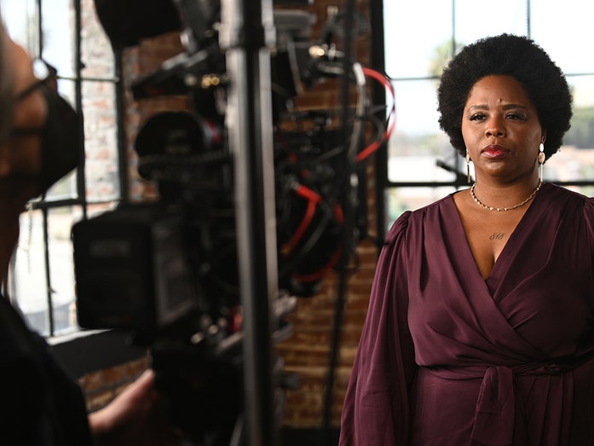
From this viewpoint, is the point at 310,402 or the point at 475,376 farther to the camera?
the point at 310,402

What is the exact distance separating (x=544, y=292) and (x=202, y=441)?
0.98m

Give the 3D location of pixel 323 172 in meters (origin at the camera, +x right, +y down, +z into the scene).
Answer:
(0.03, -0.07, 1.05)

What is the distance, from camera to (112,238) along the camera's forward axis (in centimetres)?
84

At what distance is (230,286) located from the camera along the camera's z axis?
970mm

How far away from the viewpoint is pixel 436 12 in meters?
3.29

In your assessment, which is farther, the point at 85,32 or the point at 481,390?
the point at 85,32

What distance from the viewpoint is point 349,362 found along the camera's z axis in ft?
10.9

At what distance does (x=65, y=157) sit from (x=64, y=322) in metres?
2.17

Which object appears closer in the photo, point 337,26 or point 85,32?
point 337,26

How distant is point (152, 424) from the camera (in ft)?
3.64

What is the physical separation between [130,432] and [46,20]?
212 cm

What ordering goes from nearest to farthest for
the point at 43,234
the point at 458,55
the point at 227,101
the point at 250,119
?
the point at 250,119, the point at 227,101, the point at 458,55, the point at 43,234

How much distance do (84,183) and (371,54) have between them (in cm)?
127

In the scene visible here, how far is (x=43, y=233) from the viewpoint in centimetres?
283

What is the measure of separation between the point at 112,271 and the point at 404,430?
116 centimetres

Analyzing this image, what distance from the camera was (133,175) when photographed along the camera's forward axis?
3.25 meters

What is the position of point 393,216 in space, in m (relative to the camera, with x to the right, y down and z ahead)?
(0.41, -0.03, 3.41)

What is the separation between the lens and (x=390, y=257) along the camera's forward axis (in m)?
1.92

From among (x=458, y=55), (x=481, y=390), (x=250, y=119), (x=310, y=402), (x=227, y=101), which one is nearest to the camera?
(x=250, y=119)

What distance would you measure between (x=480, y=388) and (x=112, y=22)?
1128 mm

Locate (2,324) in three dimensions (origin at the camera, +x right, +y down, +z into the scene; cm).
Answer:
(-30, 10, 80)

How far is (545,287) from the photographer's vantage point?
1726mm
